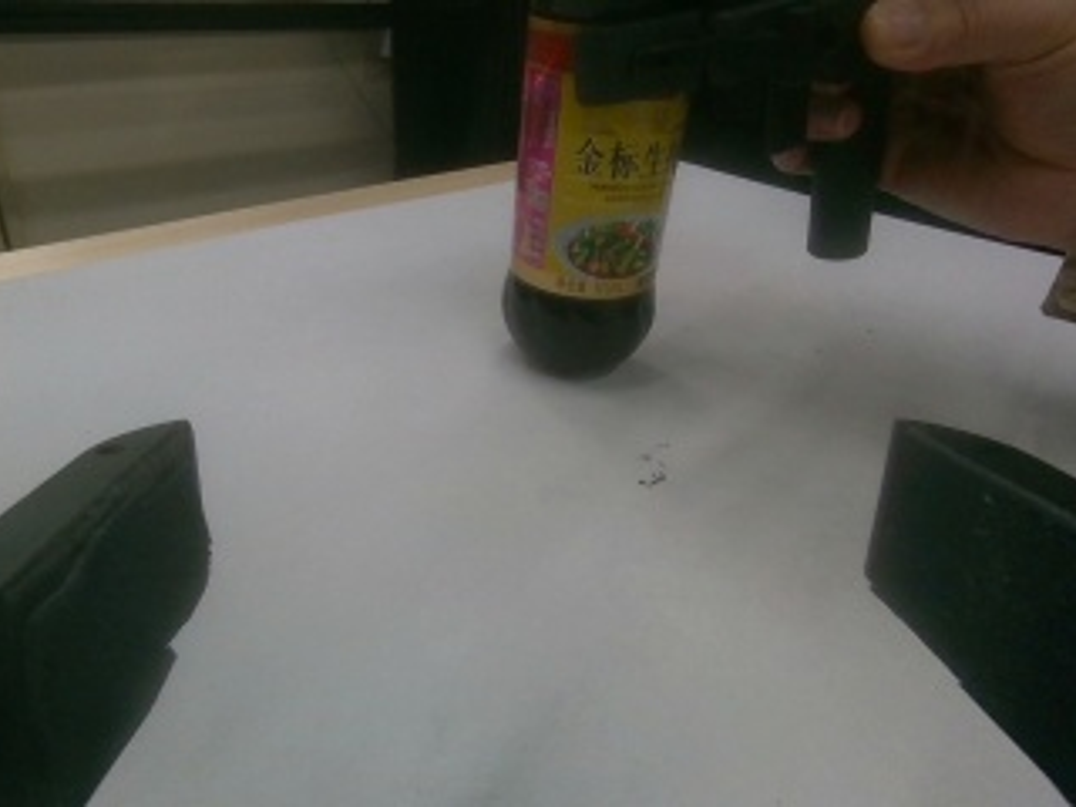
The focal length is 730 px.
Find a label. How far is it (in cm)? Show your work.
Position in the image: (596, 149)
Edges: (518, 155), (672, 167)
Span in pixels = sqrt((672 - 518)^2 + (167 - 155)^2) = 154 px
Physical span ≈ 5.7 cm
Depth = focal length * physical span / span in pixels = 730 * 5.7 / 154 = 27.0 cm
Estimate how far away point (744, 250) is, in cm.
47.6
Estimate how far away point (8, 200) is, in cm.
133.2
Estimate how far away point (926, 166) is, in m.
0.273
